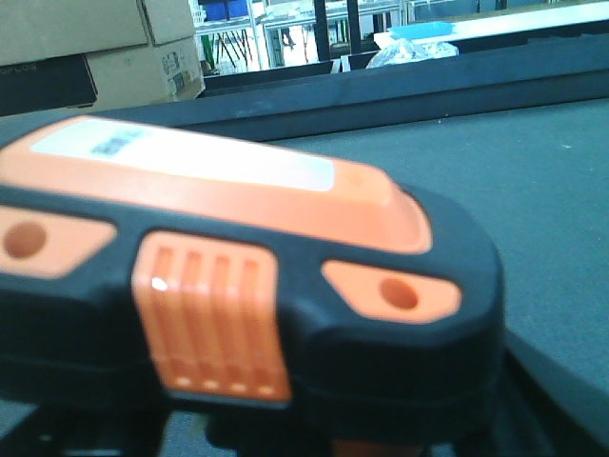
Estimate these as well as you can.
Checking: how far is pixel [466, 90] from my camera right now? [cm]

Around 69.8 cm.

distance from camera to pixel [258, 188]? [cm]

Roughly 7.9 cm.

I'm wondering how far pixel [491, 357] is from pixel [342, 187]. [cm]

Close to 3.6 cm.

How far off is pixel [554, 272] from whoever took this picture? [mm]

It's 339 mm away.

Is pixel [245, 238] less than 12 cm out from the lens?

yes

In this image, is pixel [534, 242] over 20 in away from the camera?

no

